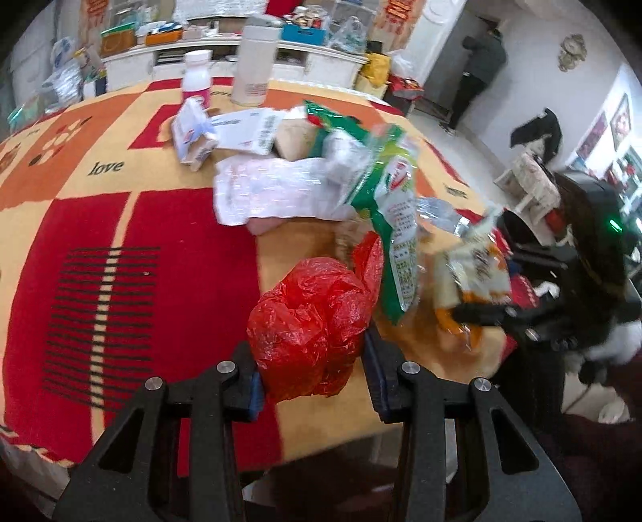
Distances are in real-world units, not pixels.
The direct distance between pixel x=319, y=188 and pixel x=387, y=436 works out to 69 centimeters.
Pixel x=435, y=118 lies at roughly 254 centimeters from the camera.
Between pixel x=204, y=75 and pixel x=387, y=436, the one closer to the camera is pixel x=204, y=75.
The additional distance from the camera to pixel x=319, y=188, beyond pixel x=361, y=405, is 5 centimeters.
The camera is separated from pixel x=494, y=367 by 21 centimeters.
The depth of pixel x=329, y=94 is 47 centimeters.
